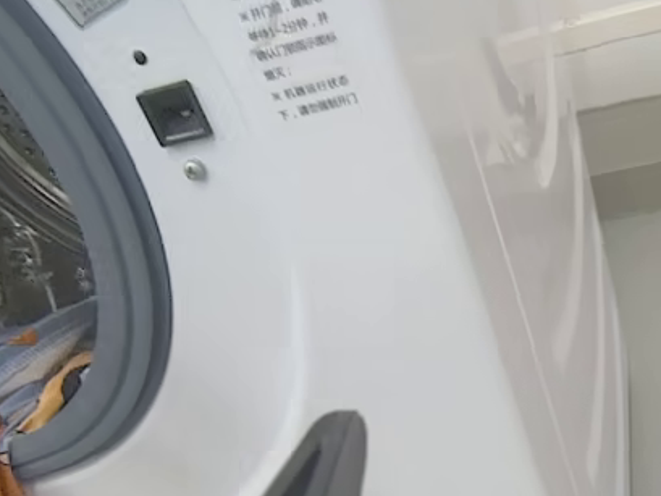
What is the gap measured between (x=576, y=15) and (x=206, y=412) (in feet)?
2.489

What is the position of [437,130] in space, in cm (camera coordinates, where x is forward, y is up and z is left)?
(27.7, 4.1, -3.8)

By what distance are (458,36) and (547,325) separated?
0.505ft

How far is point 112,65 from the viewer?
0.314m

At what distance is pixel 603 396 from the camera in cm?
54.0

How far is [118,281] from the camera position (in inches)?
14.31

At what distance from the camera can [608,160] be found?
96.1cm

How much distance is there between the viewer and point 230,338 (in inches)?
14.54

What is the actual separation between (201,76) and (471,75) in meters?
0.106

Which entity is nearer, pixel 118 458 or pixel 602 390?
pixel 118 458

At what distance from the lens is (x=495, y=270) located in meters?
0.316

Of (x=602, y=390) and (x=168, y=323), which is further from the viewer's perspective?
(x=602, y=390)

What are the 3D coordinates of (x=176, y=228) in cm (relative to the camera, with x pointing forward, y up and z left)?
(34.6, 0.7, 6.1)

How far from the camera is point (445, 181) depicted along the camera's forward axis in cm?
27.9

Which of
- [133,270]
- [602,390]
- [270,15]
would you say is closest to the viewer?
[270,15]

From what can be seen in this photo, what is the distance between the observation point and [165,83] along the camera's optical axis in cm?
31.0

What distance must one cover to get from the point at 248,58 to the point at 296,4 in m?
0.026

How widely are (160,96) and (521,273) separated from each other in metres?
0.163

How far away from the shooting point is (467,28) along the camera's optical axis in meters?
0.333

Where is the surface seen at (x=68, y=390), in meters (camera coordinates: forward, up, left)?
(0.466, -0.079, 0.140)

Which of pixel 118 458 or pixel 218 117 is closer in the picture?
pixel 218 117

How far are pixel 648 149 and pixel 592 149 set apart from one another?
0.250ft

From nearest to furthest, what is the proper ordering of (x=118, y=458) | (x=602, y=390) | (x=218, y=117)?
(x=218, y=117) → (x=118, y=458) → (x=602, y=390)
